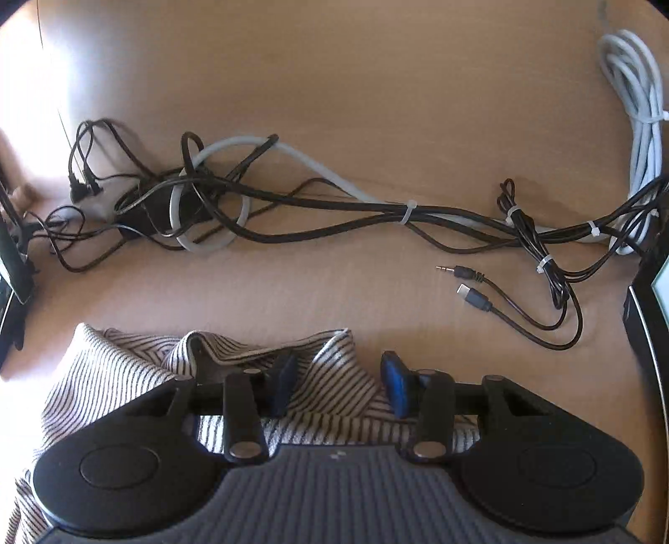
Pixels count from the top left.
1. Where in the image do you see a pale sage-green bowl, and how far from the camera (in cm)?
Not found.
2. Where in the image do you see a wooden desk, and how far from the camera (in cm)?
(335, 84), 20.7cm
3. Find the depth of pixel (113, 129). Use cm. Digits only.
28.9
